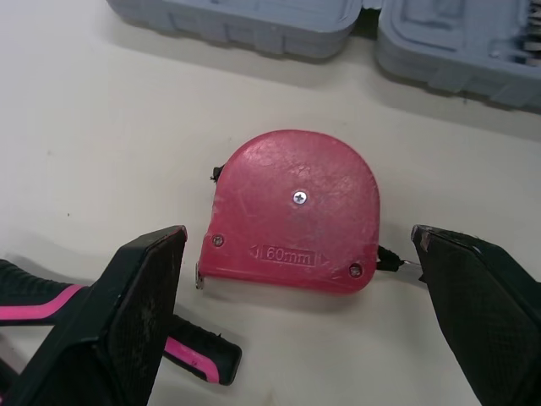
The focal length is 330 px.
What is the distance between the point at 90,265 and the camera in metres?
0.123

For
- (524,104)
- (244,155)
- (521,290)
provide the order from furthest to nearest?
(524,104) → (244,155) → (521,290)

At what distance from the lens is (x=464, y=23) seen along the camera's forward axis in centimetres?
14.2

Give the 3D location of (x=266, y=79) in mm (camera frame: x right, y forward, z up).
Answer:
(-3, 143, 53)

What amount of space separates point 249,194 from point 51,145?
0.302 ft

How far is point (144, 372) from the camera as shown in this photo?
6.8cm

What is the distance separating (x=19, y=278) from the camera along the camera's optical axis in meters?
0.109

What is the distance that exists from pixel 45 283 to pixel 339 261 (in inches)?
3.82

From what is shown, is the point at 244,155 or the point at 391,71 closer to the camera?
the point at 244,155

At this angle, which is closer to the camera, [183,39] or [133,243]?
[133,243]

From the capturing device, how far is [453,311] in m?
0.080

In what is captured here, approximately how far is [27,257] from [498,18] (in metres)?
0.217

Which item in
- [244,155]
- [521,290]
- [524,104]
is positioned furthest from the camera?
[524,104]

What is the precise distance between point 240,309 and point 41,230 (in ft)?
0.273

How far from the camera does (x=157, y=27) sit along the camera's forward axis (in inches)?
5.72

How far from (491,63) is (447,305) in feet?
0.305

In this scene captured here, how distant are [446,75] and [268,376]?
0.424 feet

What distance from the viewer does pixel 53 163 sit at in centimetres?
13.5

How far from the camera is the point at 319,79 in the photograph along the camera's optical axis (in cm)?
14.2

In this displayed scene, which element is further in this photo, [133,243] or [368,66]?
[368,66]

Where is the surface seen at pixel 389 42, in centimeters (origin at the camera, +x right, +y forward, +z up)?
(4.4, 12.5, 6.1)

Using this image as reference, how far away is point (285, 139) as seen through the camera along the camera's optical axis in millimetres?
112

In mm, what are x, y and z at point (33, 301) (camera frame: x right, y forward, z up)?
(-76, 104, -31)
